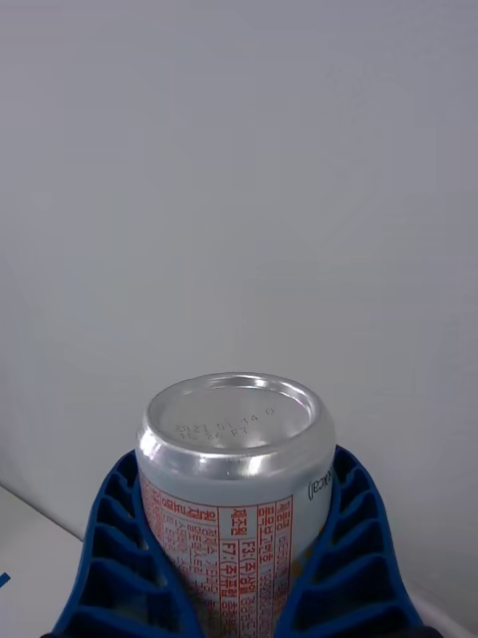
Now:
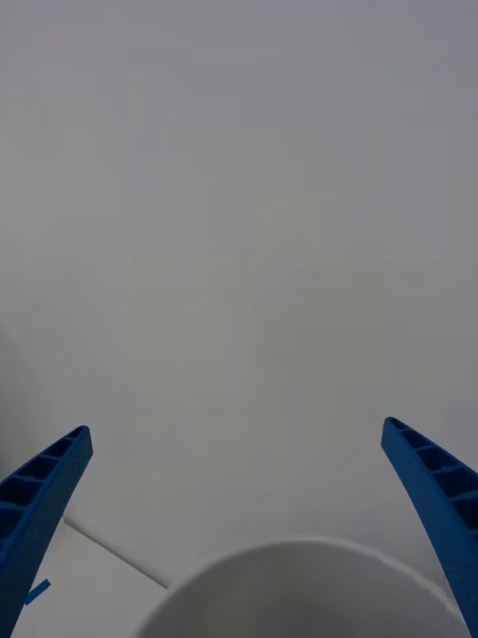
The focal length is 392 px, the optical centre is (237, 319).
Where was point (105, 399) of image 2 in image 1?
[61, 378]
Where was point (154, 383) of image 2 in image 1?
[115, 359]
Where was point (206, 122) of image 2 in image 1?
[159, 3]
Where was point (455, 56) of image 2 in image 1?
out of view
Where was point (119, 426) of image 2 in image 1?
[79, 408]
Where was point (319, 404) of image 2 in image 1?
[314, 385]
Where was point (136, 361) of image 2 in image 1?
[93, 333]
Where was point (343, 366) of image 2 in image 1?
[345, 338]
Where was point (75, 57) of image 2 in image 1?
out of view
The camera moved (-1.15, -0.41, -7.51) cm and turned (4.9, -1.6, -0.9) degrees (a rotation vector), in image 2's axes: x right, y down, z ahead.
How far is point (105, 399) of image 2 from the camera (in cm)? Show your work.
In image 1: (61, 378)
Lens distortion: small
Without the rotation = (61, 378) rotated by (-4.9, 1.6, 0.9) degrees = (70, 409)
Shift in x = 70 − 105 = -35 px
Pixels from centre = 70 − 237 = -167 px
Depth = (focal length × move right − pixels from centre × move ahead) ÷ shift = (392 × (-1.15) − (-167) × (-7.51)) ÷ (-35) = (-450.8 − 1254.17) ÷ (-35) = -1704.97 ÷ (-35) = 48.7 cm
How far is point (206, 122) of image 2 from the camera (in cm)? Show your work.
In image 1: (159, 3)
Lens distortion: too large to triangulate
Depth by eye ≈ 31.9 cm
